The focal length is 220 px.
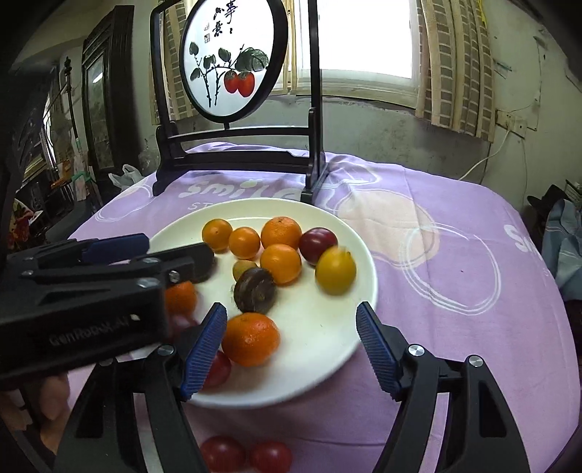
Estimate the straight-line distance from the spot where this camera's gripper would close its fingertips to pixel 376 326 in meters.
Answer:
0.05

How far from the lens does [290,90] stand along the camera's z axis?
793 mm

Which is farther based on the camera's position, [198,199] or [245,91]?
[198,199]

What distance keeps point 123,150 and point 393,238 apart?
62.69 inches

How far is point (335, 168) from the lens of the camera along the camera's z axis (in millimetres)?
427

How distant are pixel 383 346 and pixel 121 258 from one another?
0.17 meters

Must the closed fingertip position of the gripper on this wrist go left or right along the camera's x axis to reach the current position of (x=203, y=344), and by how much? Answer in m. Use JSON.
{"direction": "left", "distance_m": 0.039}

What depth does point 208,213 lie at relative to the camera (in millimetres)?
286

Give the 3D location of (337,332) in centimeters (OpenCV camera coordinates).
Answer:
(3.6, 6.7, 16.8)

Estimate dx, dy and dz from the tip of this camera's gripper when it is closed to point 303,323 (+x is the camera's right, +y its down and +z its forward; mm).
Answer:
(9, 28, 56)

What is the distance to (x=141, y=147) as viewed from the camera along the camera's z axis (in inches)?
47.09

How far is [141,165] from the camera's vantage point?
120.6 centimetres

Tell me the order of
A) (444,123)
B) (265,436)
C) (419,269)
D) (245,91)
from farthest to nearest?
(444,123) > (245,91) > (419,269) > (265,436)

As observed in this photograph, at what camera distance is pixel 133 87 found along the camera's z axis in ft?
2.97

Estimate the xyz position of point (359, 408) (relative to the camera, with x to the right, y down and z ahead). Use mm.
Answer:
(49, 118, 129)

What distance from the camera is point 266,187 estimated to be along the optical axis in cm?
38.1

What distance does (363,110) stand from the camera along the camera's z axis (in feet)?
2.51

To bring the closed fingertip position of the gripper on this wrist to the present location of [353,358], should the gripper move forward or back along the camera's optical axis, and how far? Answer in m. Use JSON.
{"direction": "forward", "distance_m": 0.032}

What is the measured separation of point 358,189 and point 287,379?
1.003ft

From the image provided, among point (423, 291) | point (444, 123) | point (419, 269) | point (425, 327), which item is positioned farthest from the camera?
point (444, 123)

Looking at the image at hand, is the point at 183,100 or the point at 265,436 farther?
the point at 183,100

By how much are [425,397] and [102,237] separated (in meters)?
0.46

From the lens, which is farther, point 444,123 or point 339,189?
point 444,123

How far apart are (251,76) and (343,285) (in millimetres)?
317

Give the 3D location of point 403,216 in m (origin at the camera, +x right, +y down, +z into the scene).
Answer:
(0.158, -0.045, 0.289)

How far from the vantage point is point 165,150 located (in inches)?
16.29

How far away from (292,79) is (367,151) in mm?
461
